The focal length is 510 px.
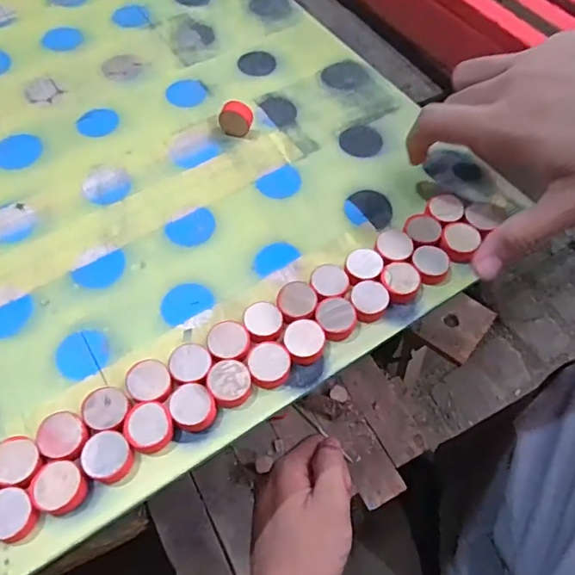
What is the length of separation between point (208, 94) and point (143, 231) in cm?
13.4

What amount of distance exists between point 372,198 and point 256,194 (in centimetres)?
7.6

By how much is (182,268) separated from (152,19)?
0.257m

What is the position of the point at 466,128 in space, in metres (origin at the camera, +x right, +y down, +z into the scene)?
(0.095, -0.084, 0.268)

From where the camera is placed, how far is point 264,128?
0.367 metres

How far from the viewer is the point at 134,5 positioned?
0.437 m

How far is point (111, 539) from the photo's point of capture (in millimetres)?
523

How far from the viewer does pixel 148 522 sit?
53.5 cm

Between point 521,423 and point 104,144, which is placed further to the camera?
point 521,423

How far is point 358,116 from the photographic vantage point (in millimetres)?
373

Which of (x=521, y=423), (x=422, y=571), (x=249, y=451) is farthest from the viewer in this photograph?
(x=422, y=571)

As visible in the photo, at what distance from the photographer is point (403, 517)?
812 millimetres

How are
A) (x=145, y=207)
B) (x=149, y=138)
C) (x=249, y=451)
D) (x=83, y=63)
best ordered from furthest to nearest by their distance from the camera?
(x=249, y=451) > (x=83, y=63) > (x=149, y=138) > (x=145, y=207)

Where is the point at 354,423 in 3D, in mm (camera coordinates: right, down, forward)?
(78, 159, 594)

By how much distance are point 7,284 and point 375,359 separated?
48.0 cm

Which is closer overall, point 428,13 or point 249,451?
point 428,13

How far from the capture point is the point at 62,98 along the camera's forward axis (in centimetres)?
37.8

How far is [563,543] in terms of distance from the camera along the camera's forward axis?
1.260 feet

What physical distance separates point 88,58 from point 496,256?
1.126ft

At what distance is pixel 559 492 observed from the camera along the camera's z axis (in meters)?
0.403

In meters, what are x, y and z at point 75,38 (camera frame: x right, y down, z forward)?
(-0.174, -0.204, 0.414)

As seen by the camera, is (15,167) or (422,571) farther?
(422,571)

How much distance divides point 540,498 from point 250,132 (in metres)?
0.370
